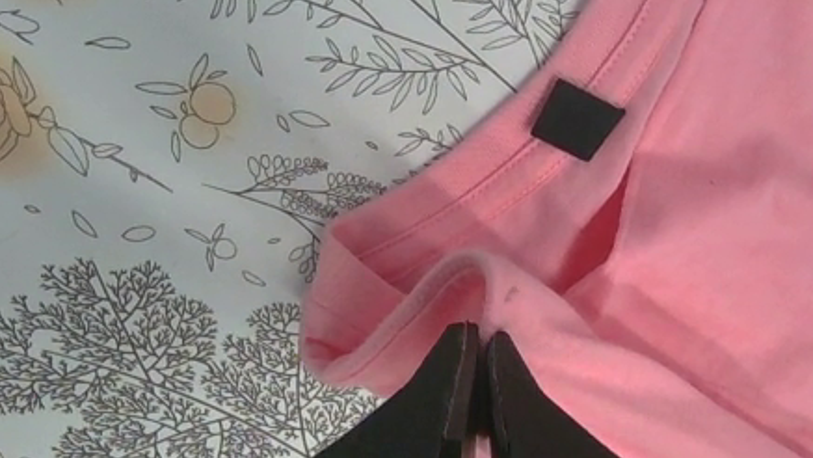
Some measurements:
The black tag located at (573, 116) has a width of 0.8 inches.
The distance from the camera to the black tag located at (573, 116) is 7.3 inches.
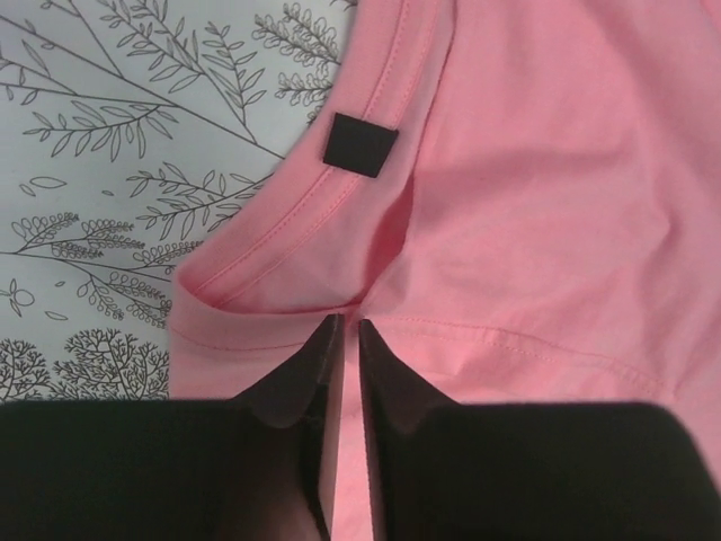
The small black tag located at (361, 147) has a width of 0.8 inches.
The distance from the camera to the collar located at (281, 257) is 5.9 inches.
